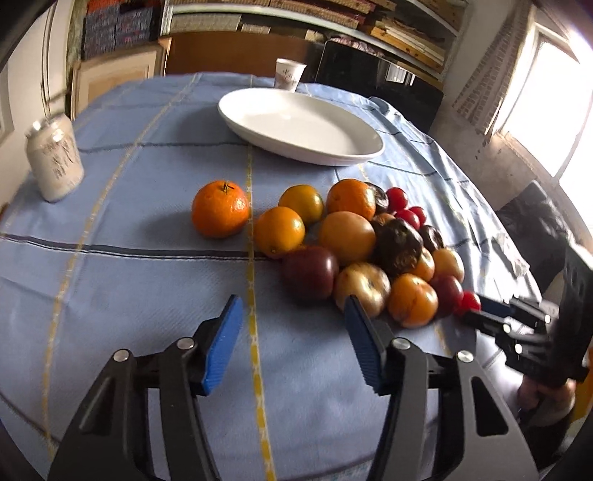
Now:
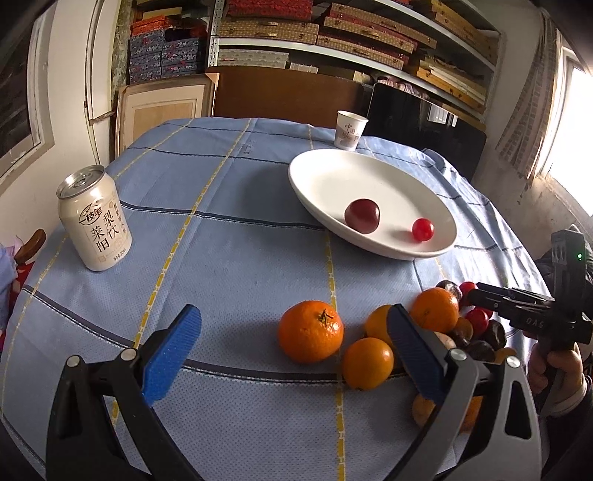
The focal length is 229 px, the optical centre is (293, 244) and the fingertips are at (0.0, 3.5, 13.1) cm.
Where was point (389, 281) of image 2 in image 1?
[307, 181]
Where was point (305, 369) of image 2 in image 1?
[218, 246]
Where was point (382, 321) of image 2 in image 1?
[291, 197]
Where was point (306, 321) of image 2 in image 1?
[209, 191]
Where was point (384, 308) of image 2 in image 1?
[293, 188]
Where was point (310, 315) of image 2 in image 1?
[214, 186]
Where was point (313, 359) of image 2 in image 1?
[220, 228]
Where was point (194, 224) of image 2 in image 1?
[136, 152]
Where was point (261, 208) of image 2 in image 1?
[194, 135]
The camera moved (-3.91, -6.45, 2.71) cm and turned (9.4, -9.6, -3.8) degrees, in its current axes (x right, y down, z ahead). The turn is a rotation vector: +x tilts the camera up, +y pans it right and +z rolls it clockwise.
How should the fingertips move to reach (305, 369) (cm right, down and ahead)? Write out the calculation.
In image 1: (218, 246)
Lens distortion: too large to triangulate
Depth by eye ≈ 15.0 cm
Right of the camera ≈ 0.9 cm
Down from the camera ≈ 9.2 cm
From the fingertips = (right, down, depth) − fingertips = (0.9, 9.2, 15.0) − (0.0, 3.5, 13.1) = (0.9, 5.7, 1.9) cm
If I closed now, would that point be between the fingertips? no
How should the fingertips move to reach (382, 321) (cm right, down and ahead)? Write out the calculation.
In image 1: (291, 197)
Lens distortion: too large to triangulate
Depth by eye ≈ 15.6 cm
Right of the camera ≈ 6.7 cm
Down from the camera ≈ 5.8 cm
From the fingertips = (right, down, depth) − fingertips = (6.7, 5.8, 15.6) − (0.0, 3.5, 13.1) = (6.7, 2.3, 2.5) cm
If I closed now, would that point be between the fingertips? no
